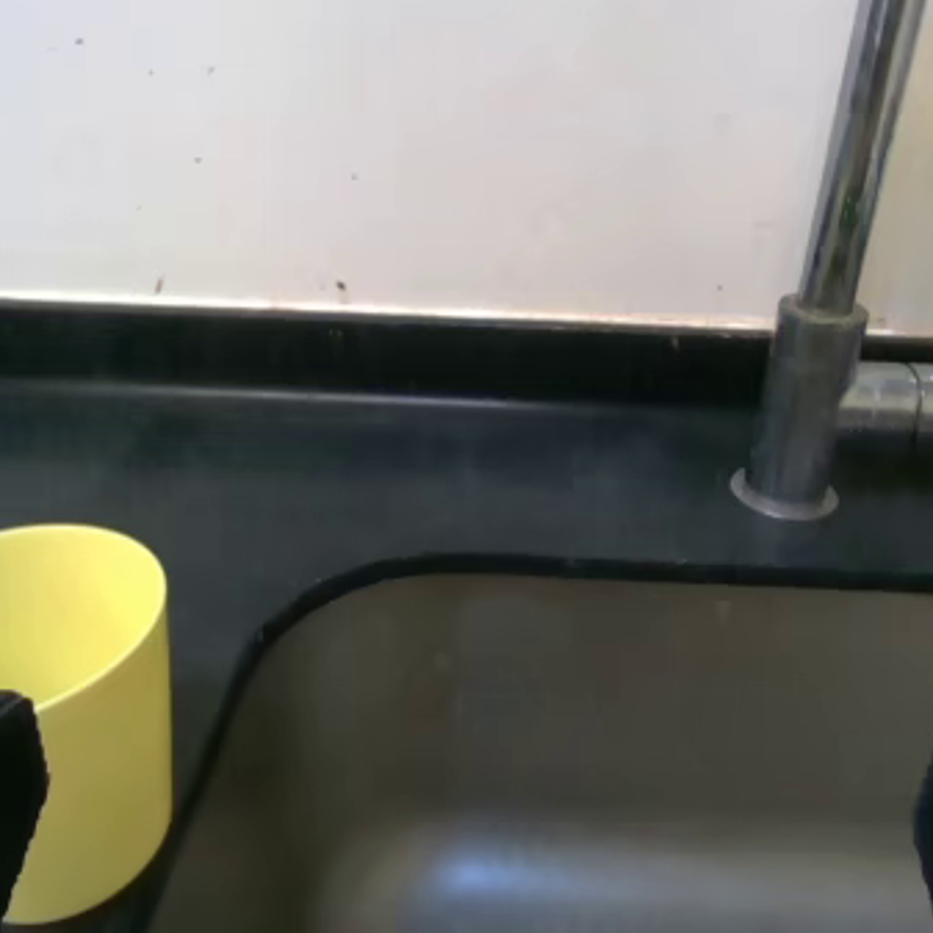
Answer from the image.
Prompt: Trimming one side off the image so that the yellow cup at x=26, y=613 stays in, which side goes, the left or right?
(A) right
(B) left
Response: (A) right

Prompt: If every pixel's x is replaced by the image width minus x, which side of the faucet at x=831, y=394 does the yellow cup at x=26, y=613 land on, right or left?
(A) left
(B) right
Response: (B) right

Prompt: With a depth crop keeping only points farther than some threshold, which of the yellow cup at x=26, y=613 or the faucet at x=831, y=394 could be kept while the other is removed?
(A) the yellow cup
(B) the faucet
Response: (B) the faucet

